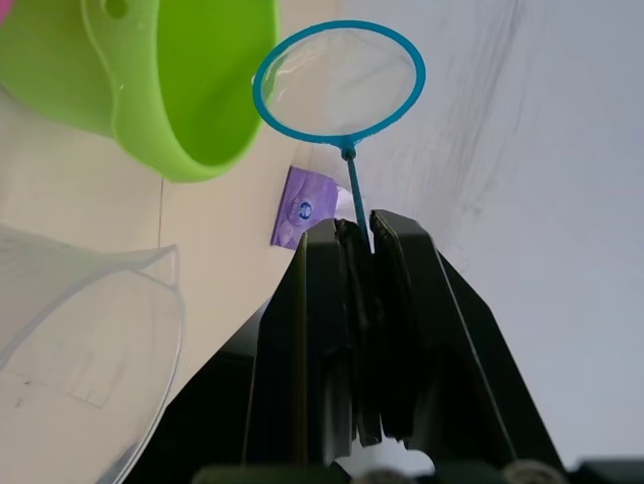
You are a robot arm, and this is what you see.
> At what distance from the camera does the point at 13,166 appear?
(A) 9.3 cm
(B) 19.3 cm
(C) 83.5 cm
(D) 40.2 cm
B
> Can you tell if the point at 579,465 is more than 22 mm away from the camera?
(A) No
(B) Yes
B
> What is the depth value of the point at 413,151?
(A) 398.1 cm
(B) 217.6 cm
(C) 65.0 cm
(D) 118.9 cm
C
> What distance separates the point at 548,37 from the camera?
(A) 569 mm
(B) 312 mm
A
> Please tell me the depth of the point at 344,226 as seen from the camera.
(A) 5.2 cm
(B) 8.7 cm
B
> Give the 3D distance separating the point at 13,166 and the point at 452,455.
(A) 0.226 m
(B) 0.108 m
A
